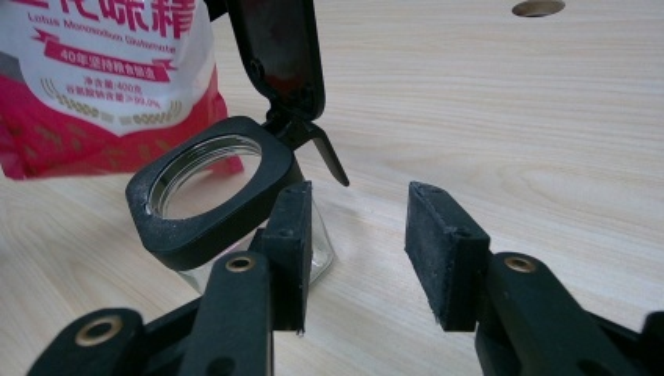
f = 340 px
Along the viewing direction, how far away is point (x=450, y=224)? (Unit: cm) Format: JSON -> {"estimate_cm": 7.8}
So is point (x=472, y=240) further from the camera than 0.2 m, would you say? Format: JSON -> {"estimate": false}
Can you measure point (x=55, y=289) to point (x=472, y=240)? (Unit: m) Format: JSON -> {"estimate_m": 0.300}
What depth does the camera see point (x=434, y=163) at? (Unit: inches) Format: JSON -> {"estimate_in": 9.6}
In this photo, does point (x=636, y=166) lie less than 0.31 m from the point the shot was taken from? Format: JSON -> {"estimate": true}
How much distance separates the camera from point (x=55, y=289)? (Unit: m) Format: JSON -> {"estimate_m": 0.250}
